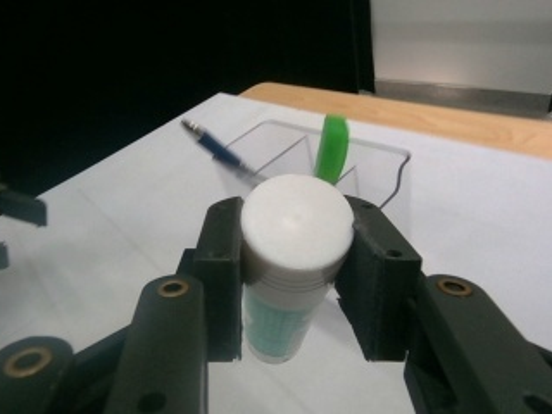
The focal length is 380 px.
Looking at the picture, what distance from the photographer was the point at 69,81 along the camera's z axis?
0.991 metres

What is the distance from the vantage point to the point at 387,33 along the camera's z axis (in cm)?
175.9

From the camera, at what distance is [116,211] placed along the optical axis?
1.451 ft

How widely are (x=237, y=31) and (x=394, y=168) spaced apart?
1278 millimetres

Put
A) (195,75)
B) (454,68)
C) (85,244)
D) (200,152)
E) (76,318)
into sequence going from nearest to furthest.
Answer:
1. (76,318)
2. (85,244)
3. (200,152)
4. (195,75)
5. (454,68)

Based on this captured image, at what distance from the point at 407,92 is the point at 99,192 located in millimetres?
1712

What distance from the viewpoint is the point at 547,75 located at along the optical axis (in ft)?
4.737

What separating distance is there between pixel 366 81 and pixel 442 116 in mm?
1568

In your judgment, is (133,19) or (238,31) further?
(238,31)

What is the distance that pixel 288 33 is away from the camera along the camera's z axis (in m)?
1.467

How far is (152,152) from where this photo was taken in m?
0.541

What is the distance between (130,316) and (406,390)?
0.216 metres

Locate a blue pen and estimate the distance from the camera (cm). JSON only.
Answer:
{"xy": [214, 145], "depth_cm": 26.4}

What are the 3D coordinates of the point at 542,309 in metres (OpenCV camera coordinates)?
(0.162, 0.063, 0.236)

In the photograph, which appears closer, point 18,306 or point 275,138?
point 275,138

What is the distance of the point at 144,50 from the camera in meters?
1.120

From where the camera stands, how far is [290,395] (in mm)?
227

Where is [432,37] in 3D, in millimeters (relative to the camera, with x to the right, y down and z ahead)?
(668, -730, 1637)
